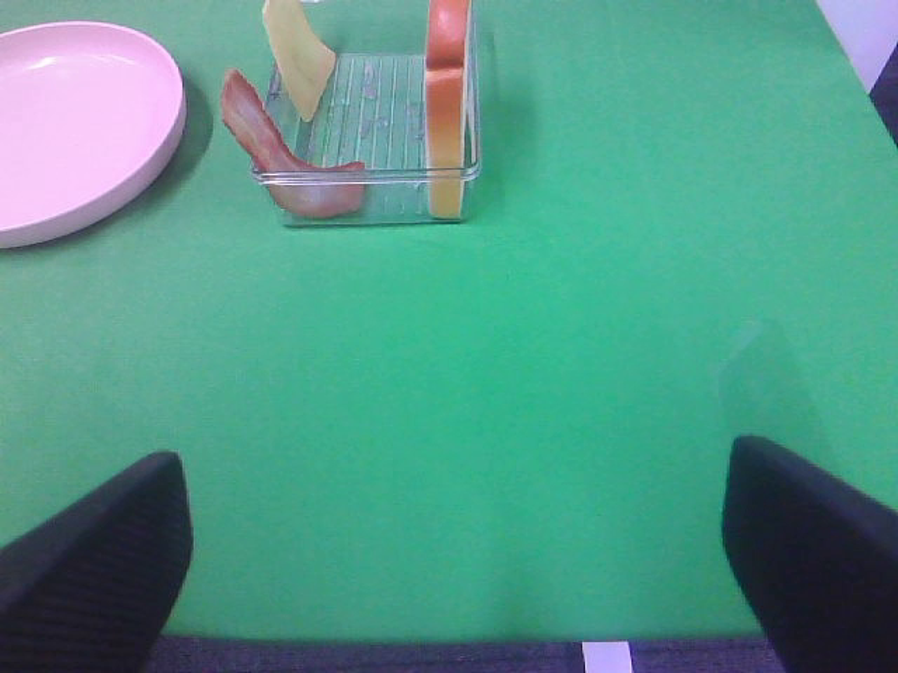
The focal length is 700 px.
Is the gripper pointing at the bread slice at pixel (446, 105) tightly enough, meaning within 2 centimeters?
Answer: no
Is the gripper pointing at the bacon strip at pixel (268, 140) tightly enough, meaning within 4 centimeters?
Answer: no
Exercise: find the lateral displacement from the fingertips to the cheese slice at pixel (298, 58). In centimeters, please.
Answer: Looks like 9.3 centimeters to the left.
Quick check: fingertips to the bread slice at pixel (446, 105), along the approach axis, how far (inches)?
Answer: The bread slice at pixel (446, 105) is 11.0 inches ahead.
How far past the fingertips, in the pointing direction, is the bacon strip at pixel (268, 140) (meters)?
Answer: About 0.309 meters, forward only.
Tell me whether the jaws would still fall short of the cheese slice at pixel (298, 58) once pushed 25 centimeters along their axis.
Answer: yes
